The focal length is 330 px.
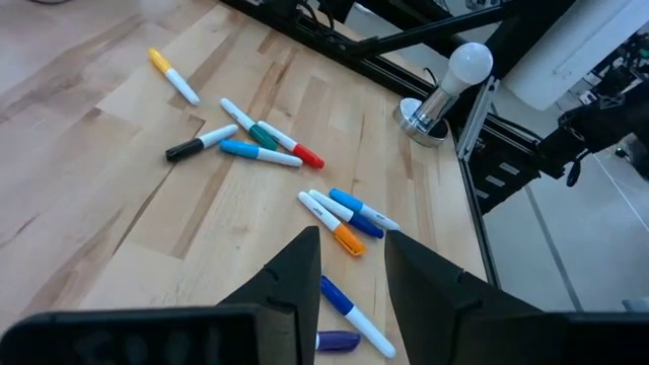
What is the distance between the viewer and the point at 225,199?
296 millimetres

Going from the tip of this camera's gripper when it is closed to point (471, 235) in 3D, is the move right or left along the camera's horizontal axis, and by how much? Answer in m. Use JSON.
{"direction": "right", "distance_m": 0.177}

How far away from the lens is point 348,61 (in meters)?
0.57

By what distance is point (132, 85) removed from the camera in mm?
331

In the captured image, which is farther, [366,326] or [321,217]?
[321,217]

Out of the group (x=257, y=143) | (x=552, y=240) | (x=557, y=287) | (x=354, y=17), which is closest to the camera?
(x=257, y=143)

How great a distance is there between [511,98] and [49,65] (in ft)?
14.07

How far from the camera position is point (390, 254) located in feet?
0.33

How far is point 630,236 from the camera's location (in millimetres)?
2917

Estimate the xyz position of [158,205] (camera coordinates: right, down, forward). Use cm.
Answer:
(-13.6, 1.6, 26.4)

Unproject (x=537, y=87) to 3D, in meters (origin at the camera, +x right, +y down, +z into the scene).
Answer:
(2.348, -1.092, 3.629)

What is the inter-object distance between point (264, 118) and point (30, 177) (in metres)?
0.22

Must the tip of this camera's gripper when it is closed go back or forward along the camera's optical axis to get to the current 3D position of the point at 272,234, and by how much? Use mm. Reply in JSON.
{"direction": "forward", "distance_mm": 185}

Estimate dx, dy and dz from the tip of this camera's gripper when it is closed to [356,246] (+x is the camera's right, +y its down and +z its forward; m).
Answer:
(0.018, 0.040, 0.209)

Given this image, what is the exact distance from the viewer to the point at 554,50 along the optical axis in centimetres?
349.1

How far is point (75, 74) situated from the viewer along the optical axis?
1.009 ft

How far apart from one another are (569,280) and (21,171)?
8.571ft

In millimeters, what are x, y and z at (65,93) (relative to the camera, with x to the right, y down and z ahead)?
(-233, -82, 289)

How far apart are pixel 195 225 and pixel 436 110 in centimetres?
40.3

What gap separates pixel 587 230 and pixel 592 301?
823mm

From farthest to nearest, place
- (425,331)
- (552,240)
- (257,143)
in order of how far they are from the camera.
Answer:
(552,240)
(257,143)
(425,331)

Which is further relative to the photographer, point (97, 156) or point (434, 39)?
point (434, 39)

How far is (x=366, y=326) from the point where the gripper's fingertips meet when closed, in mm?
186

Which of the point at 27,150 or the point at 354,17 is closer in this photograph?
the point at 27,150

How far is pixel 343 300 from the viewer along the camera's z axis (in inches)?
10.71

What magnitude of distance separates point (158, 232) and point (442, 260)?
0.23m

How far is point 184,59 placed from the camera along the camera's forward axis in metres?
0.39
